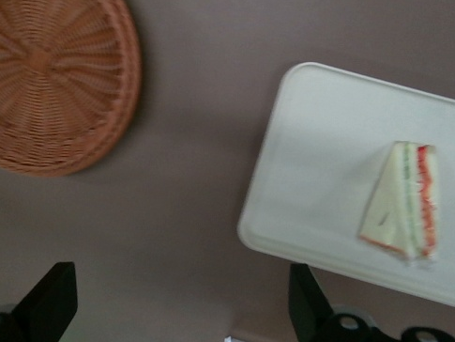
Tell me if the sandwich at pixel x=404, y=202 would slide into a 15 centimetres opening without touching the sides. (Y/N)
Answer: Y
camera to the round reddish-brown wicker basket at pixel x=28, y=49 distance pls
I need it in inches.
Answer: 18.9 inches
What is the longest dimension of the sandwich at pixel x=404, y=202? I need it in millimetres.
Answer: 152 millimetres
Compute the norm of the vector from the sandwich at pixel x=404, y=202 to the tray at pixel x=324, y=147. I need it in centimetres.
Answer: 13.0 centimetres
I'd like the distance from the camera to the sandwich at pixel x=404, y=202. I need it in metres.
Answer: 0.476 metres
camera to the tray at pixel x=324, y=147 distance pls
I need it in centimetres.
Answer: 47.1 centimetres
